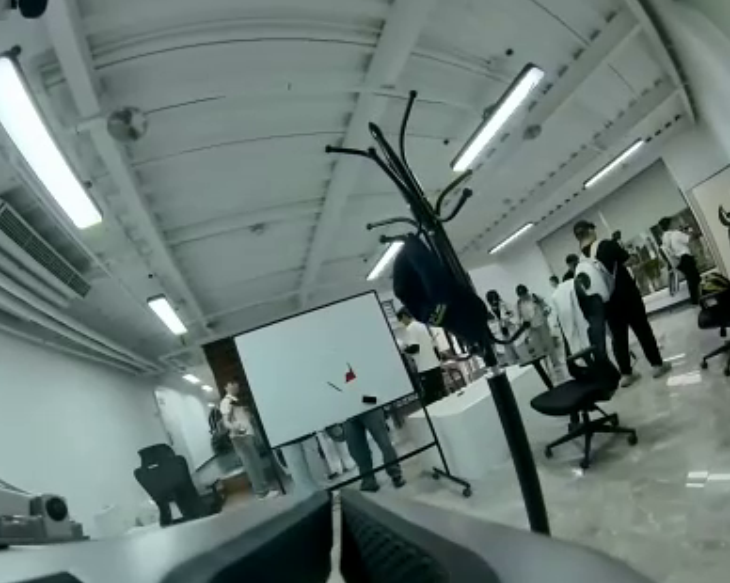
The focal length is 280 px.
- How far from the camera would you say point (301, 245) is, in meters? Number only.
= 3.74
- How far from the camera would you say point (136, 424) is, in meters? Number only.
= 3.21
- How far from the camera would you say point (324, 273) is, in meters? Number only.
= 4.73
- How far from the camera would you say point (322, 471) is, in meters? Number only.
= 2.94
